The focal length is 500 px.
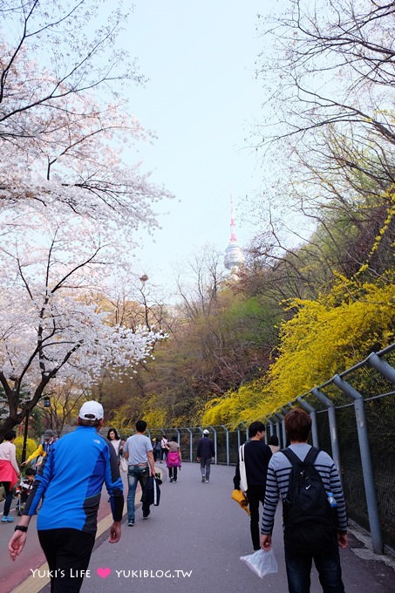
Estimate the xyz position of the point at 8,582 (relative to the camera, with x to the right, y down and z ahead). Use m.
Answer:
(-1.97, 2.98, 5.16)

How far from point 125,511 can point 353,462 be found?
4868mm

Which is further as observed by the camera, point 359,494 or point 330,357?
point 330,357

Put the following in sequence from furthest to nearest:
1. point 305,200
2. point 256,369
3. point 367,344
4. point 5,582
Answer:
point 256,369
point 305,200
point 367,344
point 5,582

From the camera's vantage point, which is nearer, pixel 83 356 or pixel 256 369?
pixel 83 356

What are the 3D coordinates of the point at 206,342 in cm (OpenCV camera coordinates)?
(62, 324, 3509)

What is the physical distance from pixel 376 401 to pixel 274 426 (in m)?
9.62

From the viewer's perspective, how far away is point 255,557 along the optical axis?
12.7 ft

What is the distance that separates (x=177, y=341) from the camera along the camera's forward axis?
3969cm

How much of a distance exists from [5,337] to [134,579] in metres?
15.8

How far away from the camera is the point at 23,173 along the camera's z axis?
11.7m

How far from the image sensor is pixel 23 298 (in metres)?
18.5

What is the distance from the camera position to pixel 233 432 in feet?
78.4

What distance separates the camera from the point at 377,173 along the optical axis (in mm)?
10602

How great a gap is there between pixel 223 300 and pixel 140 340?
17.8 meters

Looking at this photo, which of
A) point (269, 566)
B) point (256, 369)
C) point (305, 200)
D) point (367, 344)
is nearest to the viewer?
point (269, 566)

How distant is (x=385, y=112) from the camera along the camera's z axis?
941 centimetres

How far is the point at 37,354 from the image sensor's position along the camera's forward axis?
61.4 feet

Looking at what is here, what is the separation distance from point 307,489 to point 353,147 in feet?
31.7

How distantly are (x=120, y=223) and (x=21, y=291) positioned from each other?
7370 mm

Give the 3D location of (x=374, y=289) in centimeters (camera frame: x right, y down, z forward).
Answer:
(338, -14, 948)

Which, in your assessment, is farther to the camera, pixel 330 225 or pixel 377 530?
pixel 330 225

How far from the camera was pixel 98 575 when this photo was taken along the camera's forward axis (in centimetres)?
512
